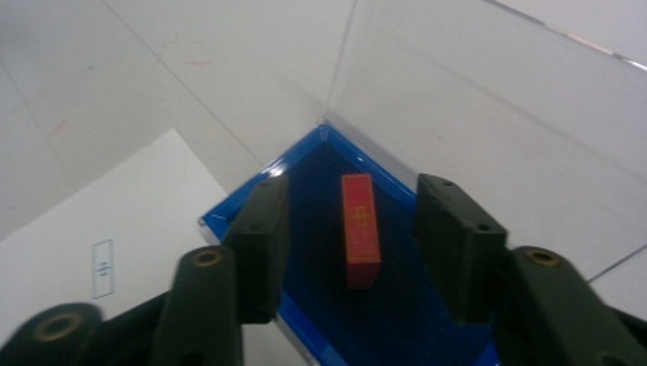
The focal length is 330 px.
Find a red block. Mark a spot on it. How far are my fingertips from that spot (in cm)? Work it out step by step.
Where the fingertips would meet: at (349, 201), depth ≈ 11.2 cm
Red block: at (360, 229), depth ≈ 11.1 cm
Ahead = object depth − fingertip depth = 11.1 − 11.2 = -0.1 cm
Right of the fingertips ≈ 0.4 cm
Down from the fingertips ≈ 0.9 cm
Distance = √(ahead² + right² + down²) = √((-0.1)² + 0.4² + 0.9²) = 1.0 cm
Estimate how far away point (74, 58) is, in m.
0.253
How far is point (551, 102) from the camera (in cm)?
19.9
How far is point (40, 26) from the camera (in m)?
0.276
